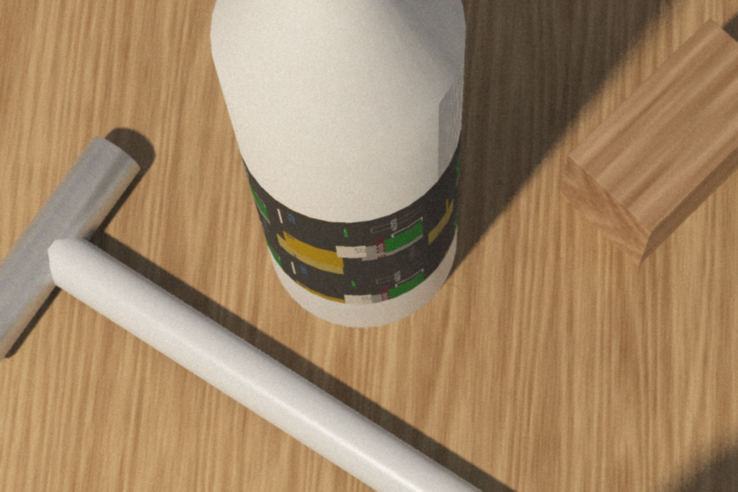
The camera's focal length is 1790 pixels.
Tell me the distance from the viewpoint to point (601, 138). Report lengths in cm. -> Its depth is about 79.3 cm.
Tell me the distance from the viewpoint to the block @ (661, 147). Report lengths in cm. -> Its depth is about 79.1 cm.
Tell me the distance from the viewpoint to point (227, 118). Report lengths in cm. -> Its depth is about 85.9 cm.
